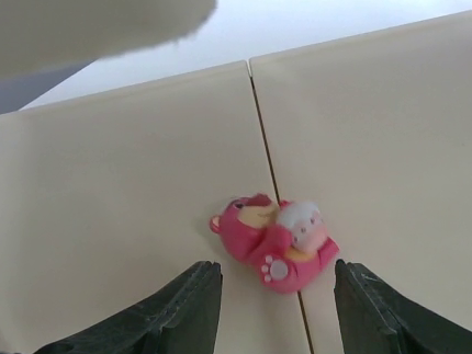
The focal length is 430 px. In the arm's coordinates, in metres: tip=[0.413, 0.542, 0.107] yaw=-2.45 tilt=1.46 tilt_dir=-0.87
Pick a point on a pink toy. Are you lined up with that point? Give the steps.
Pink toy: at (284, 240)
Where the gripper would land if it went straight down: (292, 324)
Offset right in the image ≈ 0.001 m
Offset up in the image ≈ 0.024 m
Image right, in the arm's axes = (cos(yaw), sin(yaw)) = (cos(-2.45), sin(-2.45)) = (-0.770, -0.638)
Image up, in the arm's axes = (-sin(yaw), cos(yaw)) = (0.638, -0.770)
Move = offset right × image right + offset up × image up = 0.001 × (-0.770, -0.638) + 0.024 × (0.638, -0.770) = (0.015, -0.019) m
Goal = tip + move = (0.413, 0.542) + (0.015, -0.019) = (0.428, 0.523) m
Length of the move = √(0.015² + (-0.019)²) = 0.024 m
Lined up (within 0.02 m)? 0.024 ≥ 0.02, so no
